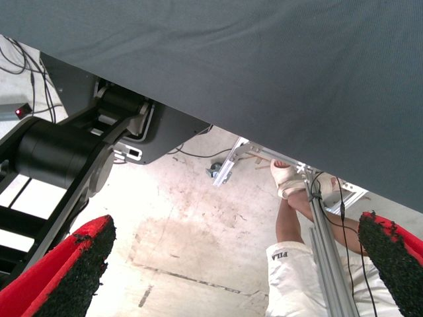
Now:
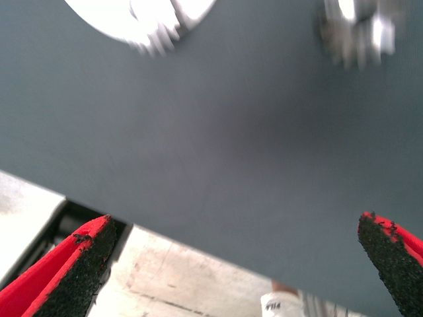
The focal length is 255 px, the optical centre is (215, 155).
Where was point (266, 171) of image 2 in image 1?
out of view
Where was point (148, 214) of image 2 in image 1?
[92, 44]
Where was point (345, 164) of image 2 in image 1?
out of view
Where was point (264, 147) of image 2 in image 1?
out of view
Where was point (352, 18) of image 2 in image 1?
out of view
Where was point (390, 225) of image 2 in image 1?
on the gripper
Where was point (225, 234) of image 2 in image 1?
[207, 73]
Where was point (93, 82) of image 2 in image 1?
out of view
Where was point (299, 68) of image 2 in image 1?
out of view
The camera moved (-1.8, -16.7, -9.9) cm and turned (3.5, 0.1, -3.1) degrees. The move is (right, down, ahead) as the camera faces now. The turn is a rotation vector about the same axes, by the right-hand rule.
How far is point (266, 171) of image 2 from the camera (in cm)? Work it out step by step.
Same point in image 1: out of view, so can't triangulate
Depth by eye ≈ 27.6 cm
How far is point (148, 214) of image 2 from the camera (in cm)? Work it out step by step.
Same point in image 1: (92, 44)
Lens distortion: small
With the camera's turn undone = (92, 44) rotated by (-3.5, -0.1, 3.1) degrees = (100, 56)
Disparity in y = 56 - 214 = -158 px
Pixels from centre = 56 - 155 = -99 px
Depth = (focal length * move down - pixels from centre * move ahead) / disparity = (255 * (-16.7) - (-99) * (-9.9)) / (-158) = (-4258.5 - 980.1) / (-158) = -5238.6 / (-158) = 33.2 cm
